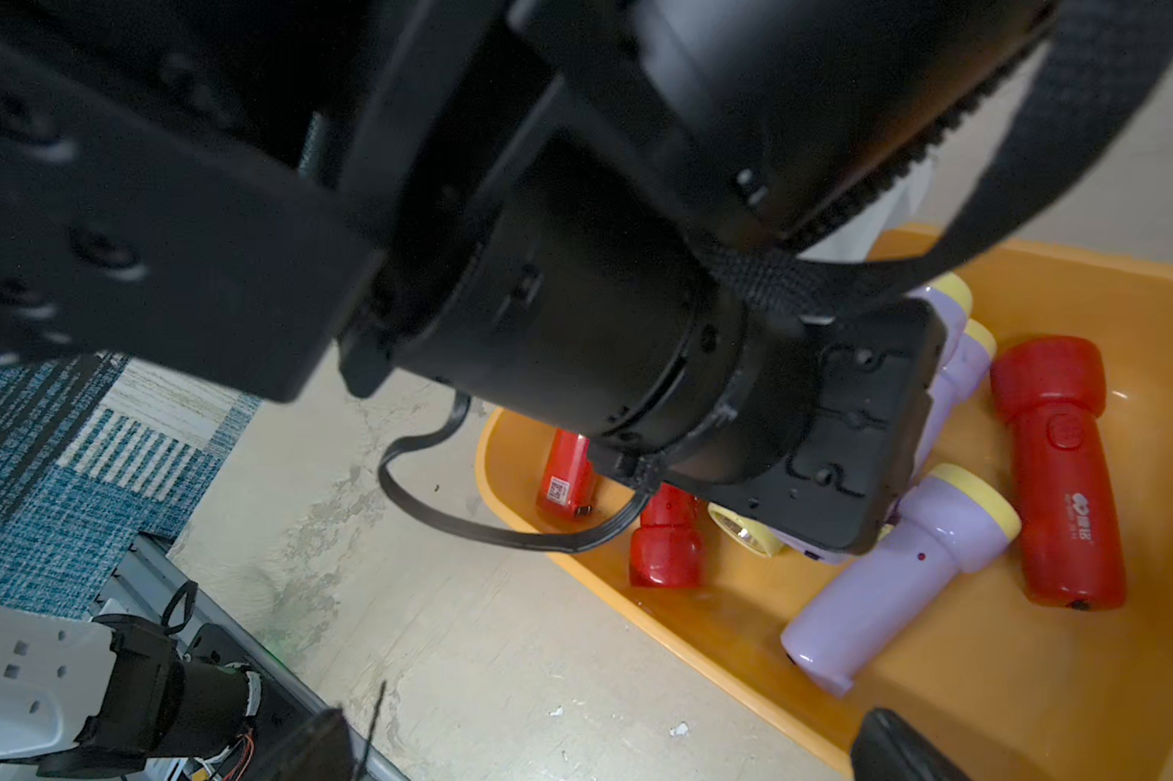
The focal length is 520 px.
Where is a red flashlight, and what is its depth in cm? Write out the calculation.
Position in the image: (1048, 380)
Edge pixels: (1043, 338), (1073, 608)
Size in the image = sqrt((1073 - 1043)^2 + (608 - 338)^2) = 272 px
True size: about 12.5 cm
Distance = focal length * true size / size in the image = 520 * 12.5 / 272 = 23.9 cm
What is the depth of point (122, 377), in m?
0.579
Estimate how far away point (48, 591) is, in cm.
56.9
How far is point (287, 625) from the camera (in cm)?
46.1
